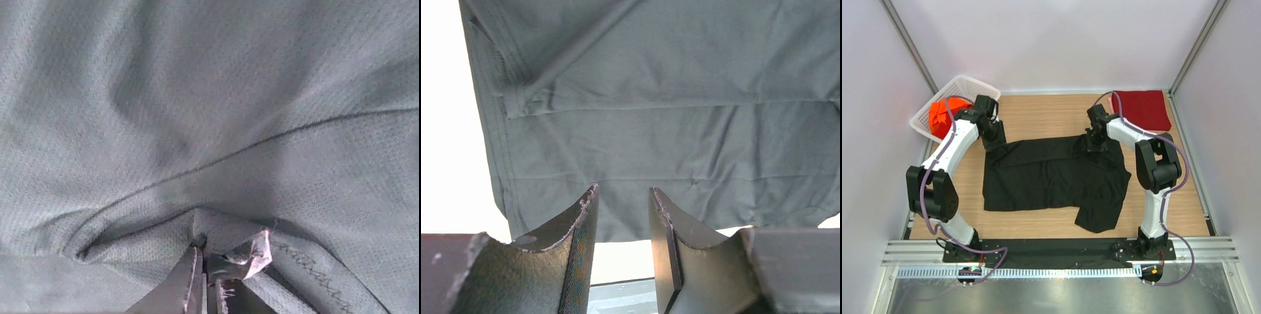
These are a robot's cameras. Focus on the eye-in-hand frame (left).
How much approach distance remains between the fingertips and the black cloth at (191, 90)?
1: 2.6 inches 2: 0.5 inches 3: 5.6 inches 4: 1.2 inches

4

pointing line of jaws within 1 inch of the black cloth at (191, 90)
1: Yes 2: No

2

